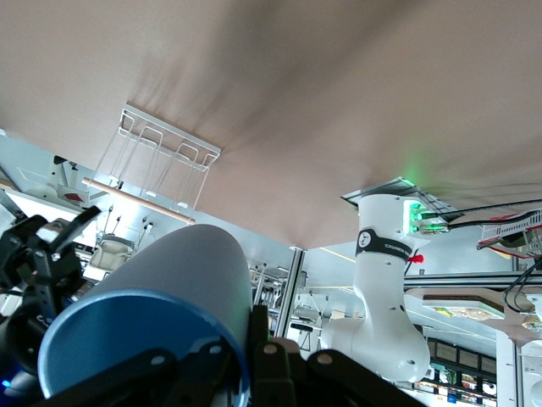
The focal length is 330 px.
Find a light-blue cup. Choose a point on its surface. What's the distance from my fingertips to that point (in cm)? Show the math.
Where the fingertips would meet: pixel (251, 324), depth ≈ 16.4 cm
Light-blue cup: pixel (179, 296), depth ≈ 11.1 cm
Forward = object depth - fingertip depth = 11.1 - 16.4 = -5.3 cm
Right of the fingertips ≈ -2.1 cm
Down from the fingertips ≈ -2.9 cm
Distance = √(forward² + right² + down²) = √((-5.3)² + (-2.1)² + (-2.9)²) = 6.4 cm
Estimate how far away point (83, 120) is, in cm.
80.8
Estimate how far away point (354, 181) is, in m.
0.761
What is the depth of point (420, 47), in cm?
40.6
